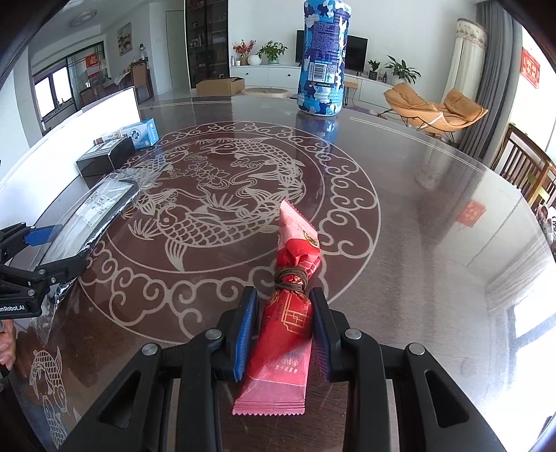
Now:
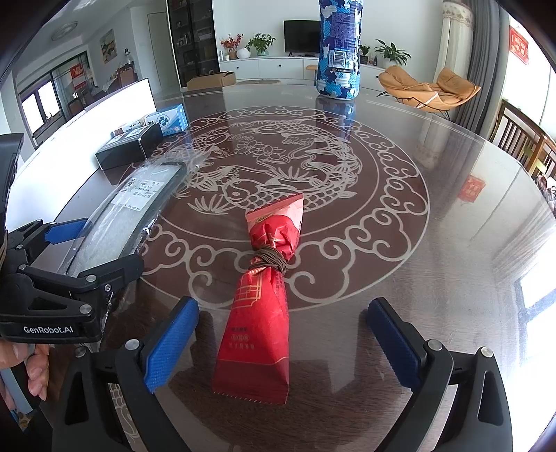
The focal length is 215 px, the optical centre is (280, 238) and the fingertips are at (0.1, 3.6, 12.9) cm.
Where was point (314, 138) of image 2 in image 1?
[266, 161]
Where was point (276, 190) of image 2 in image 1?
[201, 219]
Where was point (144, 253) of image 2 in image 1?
[88, 266]
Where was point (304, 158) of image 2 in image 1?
[243, 184]
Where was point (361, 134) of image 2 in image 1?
[322, 156]
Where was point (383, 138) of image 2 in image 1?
[349, 160]
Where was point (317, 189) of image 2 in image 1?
[241, 221]
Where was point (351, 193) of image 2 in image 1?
[275, 228]
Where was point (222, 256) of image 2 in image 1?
[137, 280]
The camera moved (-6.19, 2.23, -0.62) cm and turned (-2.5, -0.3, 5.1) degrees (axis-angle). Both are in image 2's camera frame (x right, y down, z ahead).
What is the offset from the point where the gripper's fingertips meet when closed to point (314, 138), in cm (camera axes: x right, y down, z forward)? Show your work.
Match in image 1: (266, 161)
Lens distortion: too large to triangulate
Estimated depth ≈ 22.6 cm
Right of the camera ≈ 3.9 cm
Down from the camera ≈ -11.5 cm
Offset = (right, down, depth) − fingertips = (3.9, -11.5, 22.6) − (0.1, 3.6, 12.9) = (3.8, -15.1, 9.7) cm
Would the fingertips close on that exact spot? no
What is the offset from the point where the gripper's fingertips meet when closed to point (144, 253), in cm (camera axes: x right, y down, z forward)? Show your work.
Match in image 1: (88, 266)
Lens distortion: too large to triangulate
Estimated depth ≈ 13.8 cm
Right of the camera ≈ -10.3 cm
Down from the camera ≈ 1.1 cm
Offset = (right, down, depth) − fingertips = (-10.3, 1.1, 13.8) − (0.1, 3.6, 12.9) = (-10.4, -2.5, 0.9) cm
Would the fingertips close on that exact spot? no
